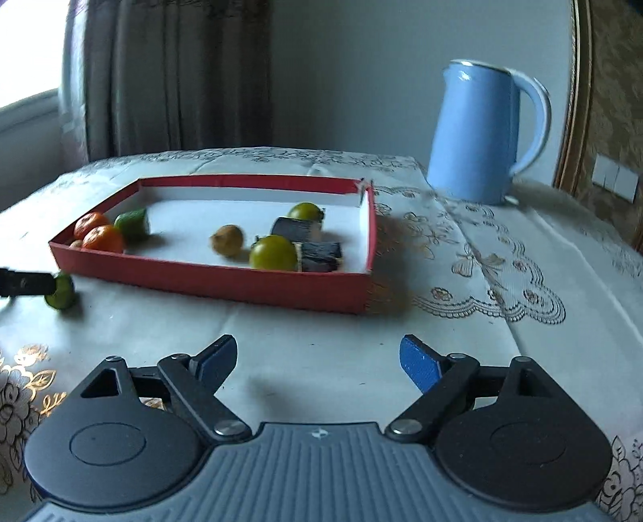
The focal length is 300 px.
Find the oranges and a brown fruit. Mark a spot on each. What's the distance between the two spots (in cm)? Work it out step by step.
Oranges: at (103, 237), depth ~ 22.2 cm
Brown fruit: at (227, 240), depth ~ 25.1 cm
Offset in the image plane ~ 11.8 cm
Depth offset = 25.1 - 22.2 = 2.9 cm
Total distance = sqrt(offset in the image plane**2 + depth offset**2) = sqrt(11.8**2 + 2.9**2) = 12.2 cm
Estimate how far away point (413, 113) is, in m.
1.01
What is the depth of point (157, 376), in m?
0.08
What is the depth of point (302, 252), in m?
0.21
